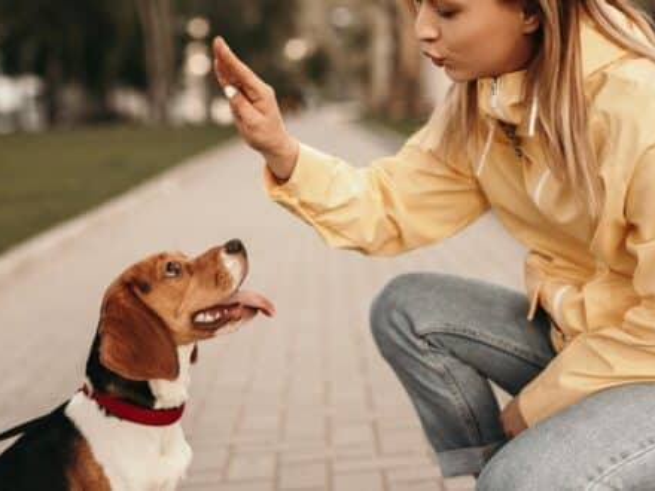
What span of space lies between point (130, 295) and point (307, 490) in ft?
4.59

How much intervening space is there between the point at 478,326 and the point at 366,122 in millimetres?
39353

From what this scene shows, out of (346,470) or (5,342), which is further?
(5,342)

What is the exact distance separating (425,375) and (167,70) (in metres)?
48.6

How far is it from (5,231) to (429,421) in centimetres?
977

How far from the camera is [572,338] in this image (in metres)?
2.67

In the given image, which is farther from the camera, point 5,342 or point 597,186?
point 5,342

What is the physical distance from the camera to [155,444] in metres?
3.03

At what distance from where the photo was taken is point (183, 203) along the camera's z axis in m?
15.2

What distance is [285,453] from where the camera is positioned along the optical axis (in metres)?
4.39

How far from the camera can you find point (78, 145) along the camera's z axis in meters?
32.4

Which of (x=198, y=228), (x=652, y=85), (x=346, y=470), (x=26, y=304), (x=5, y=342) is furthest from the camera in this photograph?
(x=198, y=228)

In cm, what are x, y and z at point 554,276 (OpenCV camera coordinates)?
(64, 9, 279)

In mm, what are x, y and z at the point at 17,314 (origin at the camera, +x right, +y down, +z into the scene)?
(-2391, 534, 7751)

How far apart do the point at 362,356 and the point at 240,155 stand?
21975 mm

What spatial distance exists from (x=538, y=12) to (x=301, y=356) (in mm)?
3866

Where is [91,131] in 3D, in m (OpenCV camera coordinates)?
(-10.28, -4.96, 43.71)

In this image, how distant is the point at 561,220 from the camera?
257cm

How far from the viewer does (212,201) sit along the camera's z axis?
50.0ft

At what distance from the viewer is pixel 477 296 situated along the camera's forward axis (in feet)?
10.2

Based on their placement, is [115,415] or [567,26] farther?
[115,415]

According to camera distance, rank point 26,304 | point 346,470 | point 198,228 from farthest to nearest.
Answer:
point 198,228, point 26,304, point 346,470

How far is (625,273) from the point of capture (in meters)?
2.49
